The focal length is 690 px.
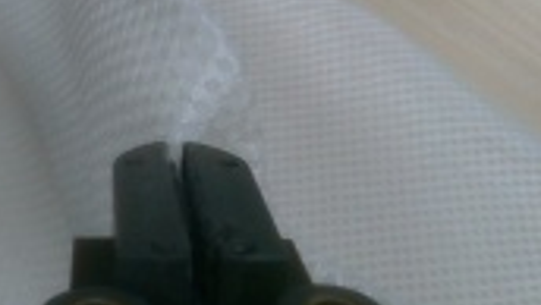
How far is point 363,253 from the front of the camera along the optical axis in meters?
0.226

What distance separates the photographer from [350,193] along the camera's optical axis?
23.5 centimetres

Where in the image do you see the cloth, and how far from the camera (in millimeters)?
(426,193), 239 millimeters

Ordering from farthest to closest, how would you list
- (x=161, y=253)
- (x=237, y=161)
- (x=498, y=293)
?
(x=498, y=293) > (x=237, y=161) > (x=161, y=253)

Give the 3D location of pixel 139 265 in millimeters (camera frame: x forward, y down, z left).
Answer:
(76, 13, 15)

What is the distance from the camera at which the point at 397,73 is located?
256 millimetres

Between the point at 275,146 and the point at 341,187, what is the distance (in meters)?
0.025

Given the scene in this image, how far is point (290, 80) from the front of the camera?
0.813ft

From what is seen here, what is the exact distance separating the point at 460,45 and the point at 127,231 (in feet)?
0.692

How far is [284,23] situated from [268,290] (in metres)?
0.189

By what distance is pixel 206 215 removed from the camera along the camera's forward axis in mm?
87

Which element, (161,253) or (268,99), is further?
(268,99)

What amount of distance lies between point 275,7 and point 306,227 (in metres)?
0.085

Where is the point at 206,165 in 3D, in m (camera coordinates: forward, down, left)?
(0.101, 0.002, 0.010)

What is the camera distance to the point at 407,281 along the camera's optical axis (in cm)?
22.5

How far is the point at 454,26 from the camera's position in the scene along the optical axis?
0.893ft

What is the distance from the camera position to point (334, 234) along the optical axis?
0.227 metres

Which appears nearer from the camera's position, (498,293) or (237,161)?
(237,161)
